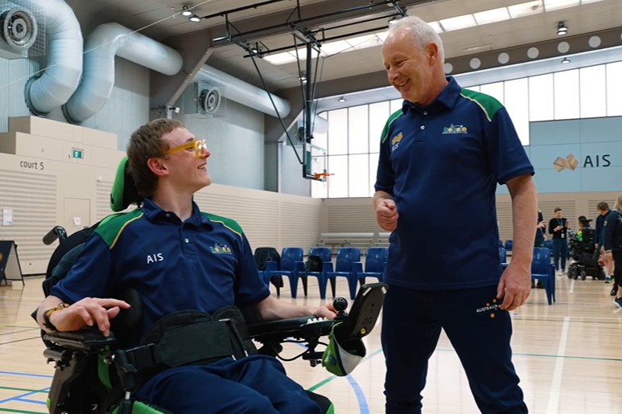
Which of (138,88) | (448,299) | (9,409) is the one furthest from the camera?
(138,88)

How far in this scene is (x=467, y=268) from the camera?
6.23ft

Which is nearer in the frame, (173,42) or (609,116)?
(173,42)

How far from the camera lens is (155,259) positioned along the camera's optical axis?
1.80 m

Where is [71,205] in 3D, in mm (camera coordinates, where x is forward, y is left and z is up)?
(12758, 5224, 35)

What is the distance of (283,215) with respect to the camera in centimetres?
2195

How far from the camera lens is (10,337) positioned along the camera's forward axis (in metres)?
5.55

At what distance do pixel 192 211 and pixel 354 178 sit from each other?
22244 mm

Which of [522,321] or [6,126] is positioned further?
[6,126]

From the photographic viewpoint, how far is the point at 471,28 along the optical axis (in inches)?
677

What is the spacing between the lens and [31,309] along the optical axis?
759cm

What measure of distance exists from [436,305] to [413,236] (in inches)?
9.4

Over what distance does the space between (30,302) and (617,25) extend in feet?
59.8

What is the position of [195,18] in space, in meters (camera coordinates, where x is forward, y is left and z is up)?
(13.79, 2.73, 4.45)

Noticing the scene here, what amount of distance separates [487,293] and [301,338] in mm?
634

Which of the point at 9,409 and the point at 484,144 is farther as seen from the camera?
the point at 9,409

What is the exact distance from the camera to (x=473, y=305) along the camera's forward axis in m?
1.88

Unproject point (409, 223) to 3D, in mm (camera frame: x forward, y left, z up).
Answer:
(1987, -336, -57)

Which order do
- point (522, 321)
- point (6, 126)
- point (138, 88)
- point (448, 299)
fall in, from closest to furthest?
point (448, 299)
point (522, 321)
point (6, 126)
point (138, 88)

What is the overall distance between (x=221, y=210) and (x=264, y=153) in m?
4.90

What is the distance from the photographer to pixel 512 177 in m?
1.85

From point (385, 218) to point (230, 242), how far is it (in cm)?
54

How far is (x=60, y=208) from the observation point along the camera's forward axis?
1249cm
